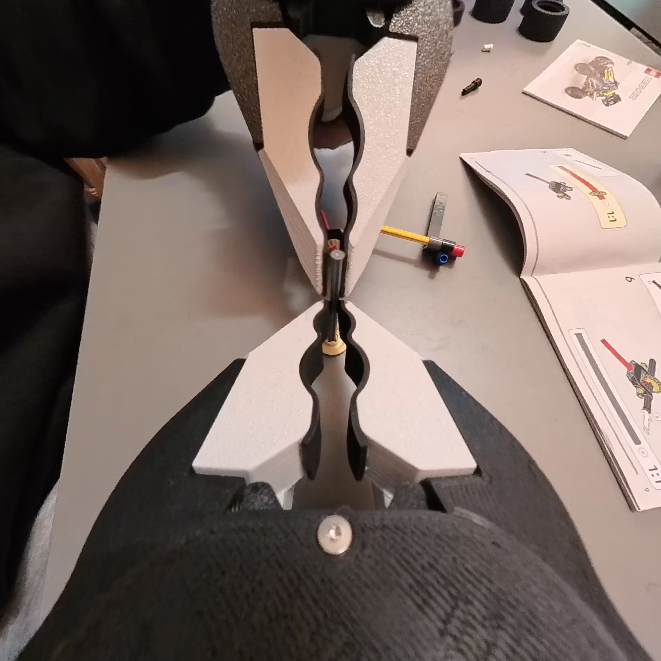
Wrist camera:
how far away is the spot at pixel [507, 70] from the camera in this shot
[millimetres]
approximately 306 millimetres

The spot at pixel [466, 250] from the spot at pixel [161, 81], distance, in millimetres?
approximately 231 millimetres

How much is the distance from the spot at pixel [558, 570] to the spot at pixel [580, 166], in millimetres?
approximately 292 millimetres

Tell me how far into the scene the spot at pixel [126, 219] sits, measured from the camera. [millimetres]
approximately 208 millimetres

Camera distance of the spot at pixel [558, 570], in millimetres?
approximately 48 millimetres

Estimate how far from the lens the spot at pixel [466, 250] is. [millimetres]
approximately 205 millimetres

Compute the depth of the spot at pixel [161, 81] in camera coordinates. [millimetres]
approximately 192 millimetres

